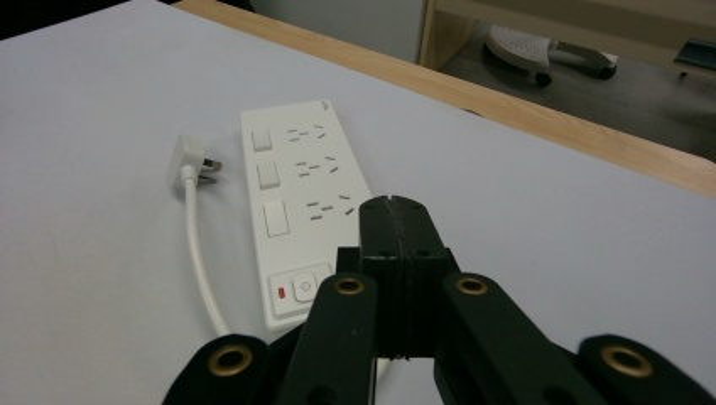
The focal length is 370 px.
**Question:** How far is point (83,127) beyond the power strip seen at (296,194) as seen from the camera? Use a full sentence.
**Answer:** The distance from the camera to point (83,127) exceeds that to the power strip seen at (296,194) by 8.9 centimetres.

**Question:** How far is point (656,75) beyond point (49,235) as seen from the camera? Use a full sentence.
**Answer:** The distance from the camera to point (656,75) exceeds that to point (49,235) by 149.0 centimetres.

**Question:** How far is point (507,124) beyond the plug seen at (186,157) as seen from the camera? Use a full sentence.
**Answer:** The distance from the camera to point (507,124) exceeds that to the plug seen at (186,157) by 13.5 centimetres.

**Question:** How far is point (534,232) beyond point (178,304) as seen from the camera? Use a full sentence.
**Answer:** The distance from the camera to point (534,232) exceeds that to point (178,304) by 4.7 centimetres.

